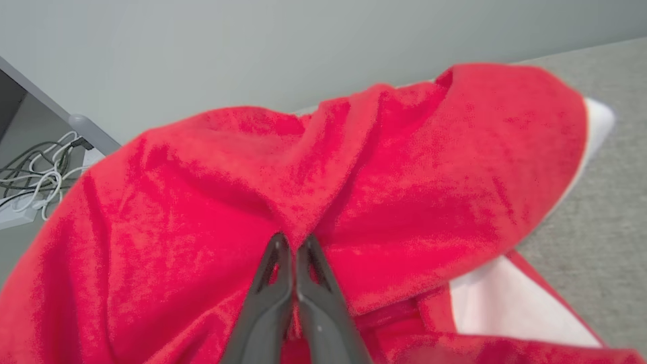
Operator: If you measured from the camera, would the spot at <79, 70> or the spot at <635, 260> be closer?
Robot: The spot at <635, 260>.
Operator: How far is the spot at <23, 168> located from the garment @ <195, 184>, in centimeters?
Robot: Roughly 124.9 cm.
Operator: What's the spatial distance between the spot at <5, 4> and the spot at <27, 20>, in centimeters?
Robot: Roughly 2.8 cm.
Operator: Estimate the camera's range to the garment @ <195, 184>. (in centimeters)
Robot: Roughly 11.4 cm.
